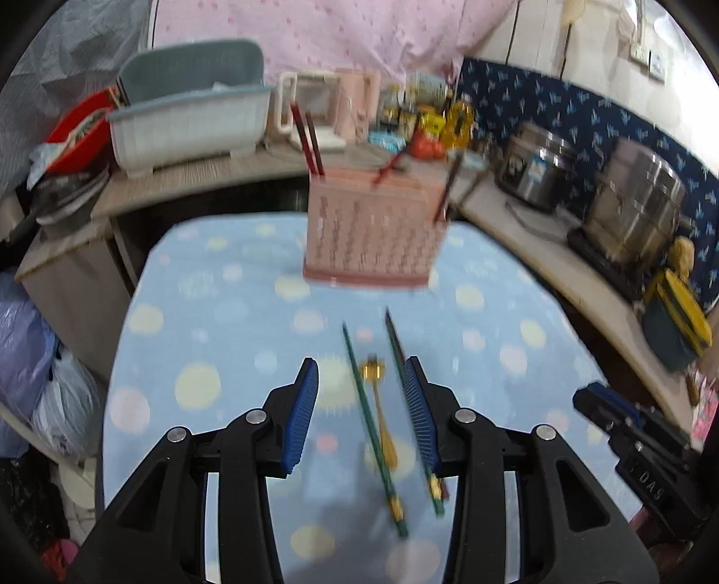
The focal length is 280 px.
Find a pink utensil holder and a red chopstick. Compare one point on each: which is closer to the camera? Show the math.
Pink utensil holder: at (368, 234), depth ≈ 33.0 cm
Red chopstick: at (300, 128), depth ≈ 22.9 cm
Comparison: 22.9 < 33.0
Closer: red chopstick
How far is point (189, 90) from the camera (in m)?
0.507
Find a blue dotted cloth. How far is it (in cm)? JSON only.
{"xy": [223, 321], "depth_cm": 29.5}
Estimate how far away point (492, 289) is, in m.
0.428
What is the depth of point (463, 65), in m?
0.913
